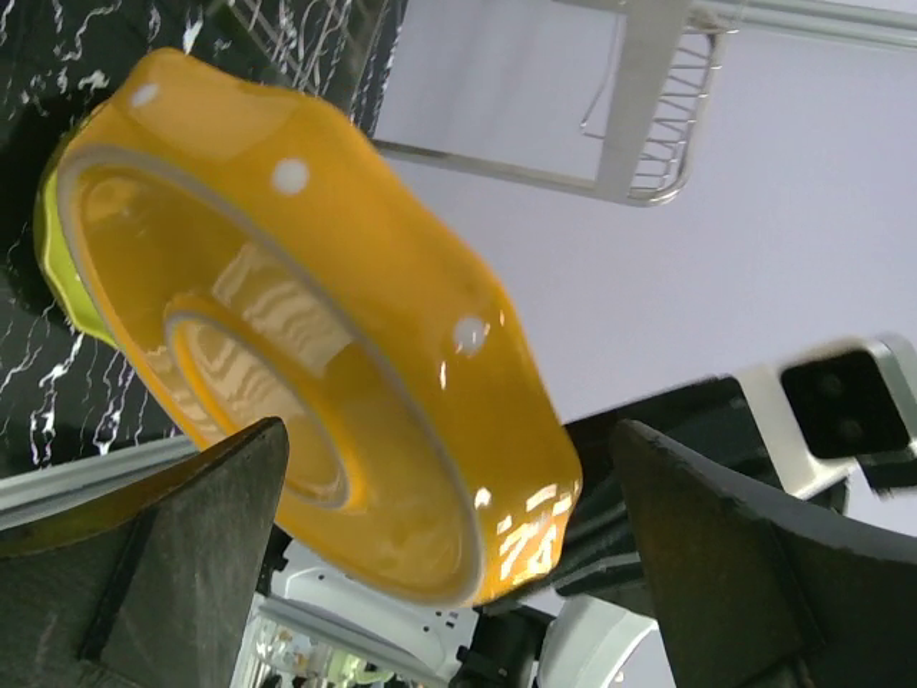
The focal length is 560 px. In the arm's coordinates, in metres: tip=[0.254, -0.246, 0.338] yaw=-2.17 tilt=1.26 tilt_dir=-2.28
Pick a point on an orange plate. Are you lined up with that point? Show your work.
Orange plate: pixel (262, 268)
Going straight down, the gripper lands at: (234, 354)
Gap right in the image ≈ 0.003 m
Gap up in the image ≈ 0.041 m
Image right, in the arm's axes = (cos(yaw), sin(yaw)) = (cos(-2.17), sin(-2.17)) = (-0.564, -0.826)
Image up, in the arm's axes = (-sin(yaw), cos(yaw)) = (0.826, -0.564)
Move = gap right * image right + gap up * image up = 0.003 * (-0.564, -0.826) + 0.041 * (0.826, -0.564) = (0.032, -0.026) m
New position = tip + move = (0.254, -0.246) + (0.032, -0.026) = (0.286, -0.272) m
Length of the move = sqrt(0.032^2 + (-0.026)^2) = 0.041 m
Lined up (within 0.02 m)? 0.041 >= 0.02, so no
